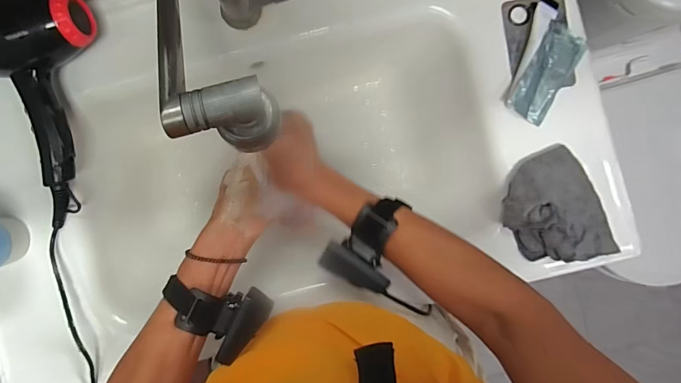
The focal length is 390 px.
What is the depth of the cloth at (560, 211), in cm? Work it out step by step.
Edge pixels: (543, 149), (586, 261)
Actual size ~ 13.9 cm
Apparent size = sqrt((586 - 543)**2 + (261 - 149)**2) = 120 px
Distance = focal length * actual size / apparent size = 390 * 13.9 / 120 = 45.2 cm
